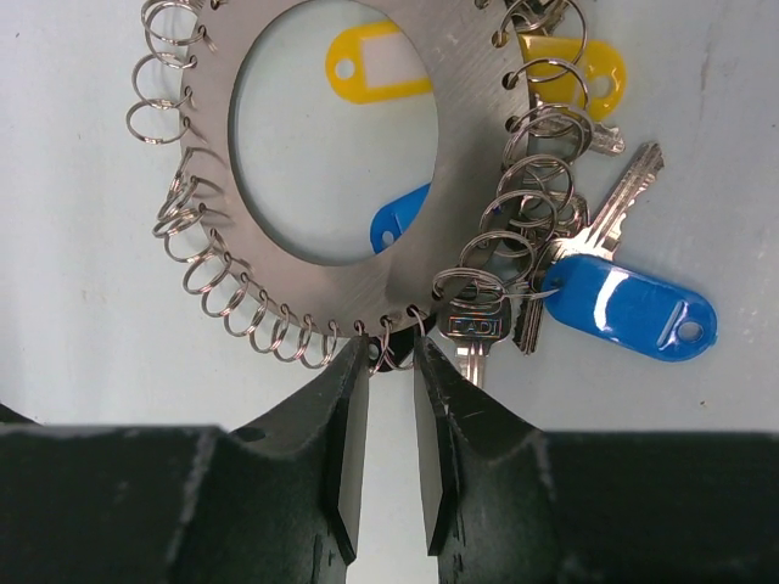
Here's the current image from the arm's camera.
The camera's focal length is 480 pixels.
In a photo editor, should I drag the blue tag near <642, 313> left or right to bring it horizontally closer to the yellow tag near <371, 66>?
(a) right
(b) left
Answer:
(b) left
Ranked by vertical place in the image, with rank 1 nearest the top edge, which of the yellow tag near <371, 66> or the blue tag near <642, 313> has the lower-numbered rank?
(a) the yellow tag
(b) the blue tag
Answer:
(a) the yellow tag
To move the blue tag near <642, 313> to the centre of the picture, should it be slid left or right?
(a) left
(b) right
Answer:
(a) left
